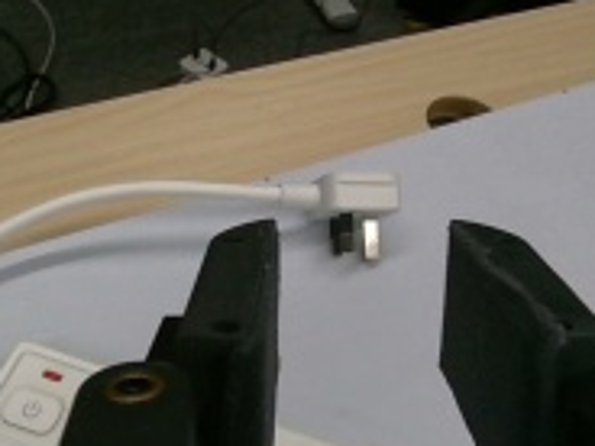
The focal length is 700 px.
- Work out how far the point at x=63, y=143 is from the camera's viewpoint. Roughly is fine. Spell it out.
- Thirty-seven centimetres.
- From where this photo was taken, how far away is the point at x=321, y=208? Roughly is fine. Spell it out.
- Thirty-one centimetres.
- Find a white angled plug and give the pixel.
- x=354, y=192
